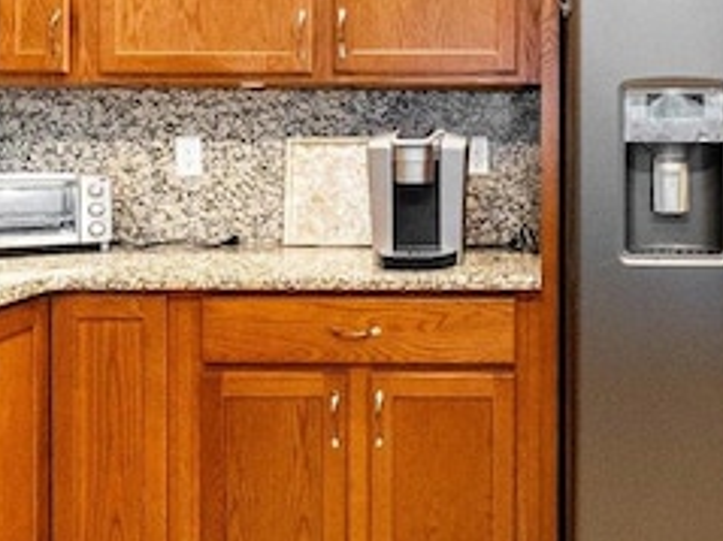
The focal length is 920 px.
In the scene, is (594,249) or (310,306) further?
(310,306)

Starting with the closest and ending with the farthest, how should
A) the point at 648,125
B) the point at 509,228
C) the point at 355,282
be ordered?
1. the point at 648,125
2. the point at 355,282
3. the point at 509,228

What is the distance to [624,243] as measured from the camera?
188 cm

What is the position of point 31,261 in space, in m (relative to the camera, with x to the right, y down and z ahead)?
(-0.84, -0.04, 2.65)

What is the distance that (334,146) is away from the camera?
2.84m

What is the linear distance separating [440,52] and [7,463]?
1.39 meters

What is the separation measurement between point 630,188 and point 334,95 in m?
1.19

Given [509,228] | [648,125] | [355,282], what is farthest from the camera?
[509,228]

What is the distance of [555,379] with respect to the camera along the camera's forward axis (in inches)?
85.9

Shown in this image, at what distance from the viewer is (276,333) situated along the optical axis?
7.54 feet

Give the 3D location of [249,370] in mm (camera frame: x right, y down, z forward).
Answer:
(-245, 222, 2322)

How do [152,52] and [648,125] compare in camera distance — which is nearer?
[648,125]

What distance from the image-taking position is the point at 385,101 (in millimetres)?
2788

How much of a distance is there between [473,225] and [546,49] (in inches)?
31.4

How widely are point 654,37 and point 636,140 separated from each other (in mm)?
219

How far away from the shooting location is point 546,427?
2196mm

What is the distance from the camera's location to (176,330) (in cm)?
234

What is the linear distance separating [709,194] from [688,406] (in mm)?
443

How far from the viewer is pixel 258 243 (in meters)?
2.91

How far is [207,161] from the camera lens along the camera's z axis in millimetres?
2913

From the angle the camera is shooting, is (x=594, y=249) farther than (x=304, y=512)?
No

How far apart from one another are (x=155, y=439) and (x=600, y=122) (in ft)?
4.25

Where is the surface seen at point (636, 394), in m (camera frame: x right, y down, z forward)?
(0.58, 0.26, 1.91)
